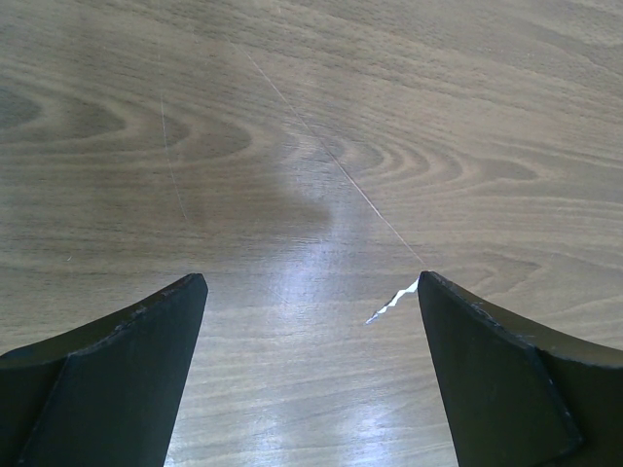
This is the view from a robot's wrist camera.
(1) Identify whether the small white scrap at (410, 289) is left or right of the gripper in the image. Use a full sentence.
Solution: Aligning the TCP with the small white scrap at (410, 289) requires a shift to the right.
(2) Would a 2 inches advance of the TCP along its approach vector fall short of the small white scrap at (410, 289)? Write 1 for yes and 0 for no.
Solution: 0
